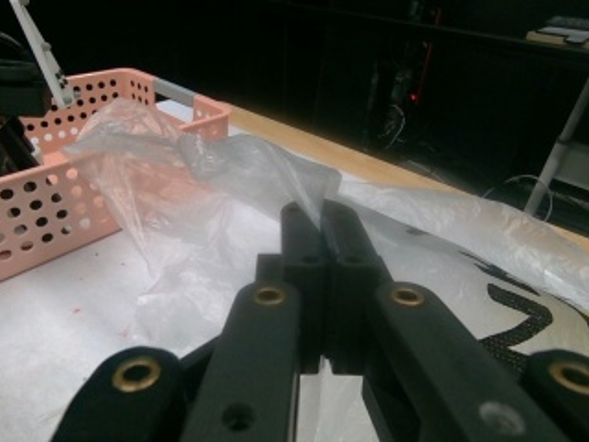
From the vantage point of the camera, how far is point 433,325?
0.065 meters

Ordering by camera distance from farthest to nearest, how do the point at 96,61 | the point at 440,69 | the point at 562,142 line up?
1. the point at 440,69
2. the point at 562,142
3. the point at 96,61

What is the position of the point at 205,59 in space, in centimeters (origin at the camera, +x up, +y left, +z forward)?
(55.1, 30.6, 135.7)

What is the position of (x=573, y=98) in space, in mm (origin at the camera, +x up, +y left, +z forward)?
(418, -951, 1385)

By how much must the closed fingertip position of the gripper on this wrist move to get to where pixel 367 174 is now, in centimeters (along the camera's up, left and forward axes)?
(6.3, -8.2, 37.6)

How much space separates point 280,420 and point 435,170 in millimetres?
1933

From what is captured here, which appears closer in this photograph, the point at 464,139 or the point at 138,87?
the point at 138,87

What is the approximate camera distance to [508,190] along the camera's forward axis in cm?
165.3

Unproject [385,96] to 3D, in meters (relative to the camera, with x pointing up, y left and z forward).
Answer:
(0.577, -0.421, 1.867)

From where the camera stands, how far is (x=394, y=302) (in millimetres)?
70

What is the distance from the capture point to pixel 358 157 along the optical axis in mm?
534

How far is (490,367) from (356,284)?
0.029m

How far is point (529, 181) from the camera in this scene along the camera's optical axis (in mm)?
1574

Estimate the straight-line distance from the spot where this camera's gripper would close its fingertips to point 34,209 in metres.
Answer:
0.255

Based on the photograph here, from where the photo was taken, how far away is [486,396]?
0.051 meters

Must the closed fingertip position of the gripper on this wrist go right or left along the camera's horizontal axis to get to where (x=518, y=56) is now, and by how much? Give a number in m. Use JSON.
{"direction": "right", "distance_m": 0.498}

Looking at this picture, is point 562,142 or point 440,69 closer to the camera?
point 562,142

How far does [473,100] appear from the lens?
1.697 m

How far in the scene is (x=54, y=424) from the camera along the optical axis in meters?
0.205

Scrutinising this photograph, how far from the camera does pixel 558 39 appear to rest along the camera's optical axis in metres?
0.975

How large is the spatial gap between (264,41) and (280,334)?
1517 mm

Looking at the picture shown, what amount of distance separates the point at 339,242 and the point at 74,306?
0.829ft

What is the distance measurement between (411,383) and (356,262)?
0.028 metres

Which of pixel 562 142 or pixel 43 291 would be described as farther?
pixel 562 142

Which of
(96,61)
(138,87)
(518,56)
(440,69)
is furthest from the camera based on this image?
(440,69)

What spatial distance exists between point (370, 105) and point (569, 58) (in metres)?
0.962

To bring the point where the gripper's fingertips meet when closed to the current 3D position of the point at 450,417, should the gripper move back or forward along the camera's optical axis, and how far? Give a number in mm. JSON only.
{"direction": "back", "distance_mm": 64}
